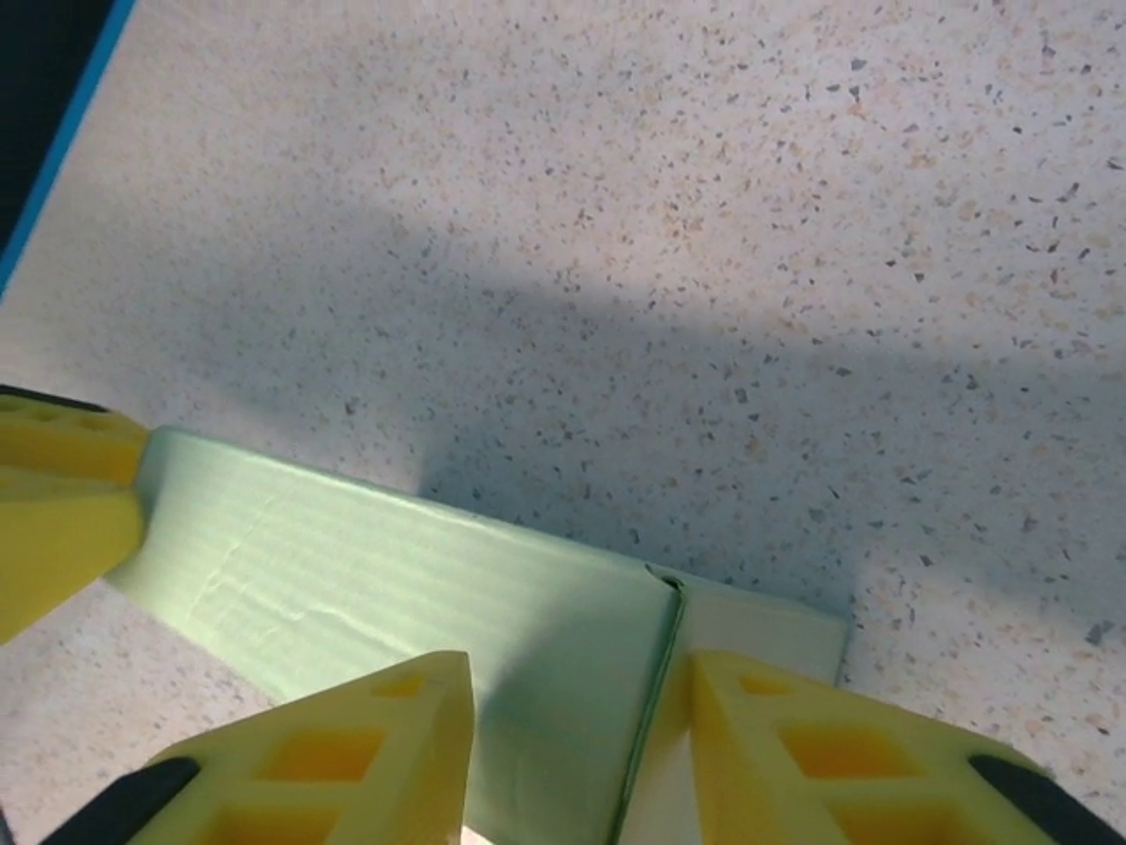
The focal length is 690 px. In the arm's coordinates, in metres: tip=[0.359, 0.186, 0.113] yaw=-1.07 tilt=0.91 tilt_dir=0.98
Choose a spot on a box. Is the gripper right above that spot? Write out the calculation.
Box: at (405, 581)
Going straight down, the gripper lands at: (575, 685)
Offset right in the image ~ -0.029 m
Offset up in the image ~ 0.016 m
Image right, in the arm's axes = (cos(yaw), sin(yaw)) = (cos(-1.07), sin(-1.07)) = (0.480, -0.877)
Image up, in the arm's axes = (-sin(yaw), cos(yaw)) = (0.877, 0.480)
Move = offset right * image right + offset up * image up = -0.029 * (0.480, -0.877) + 0.016 * (0.877, 0.480) = (0.000, 0.033) m
Goal = tip + move = (0.359, 0.186) + (0.000, 0.033) = (0.359, 0.219) m
Distance to move = sqrt(0.000**2 + 0.033**2) = 0.033 m
Lined up (within 0.02 m)? 0.033 >= 0.02, so no
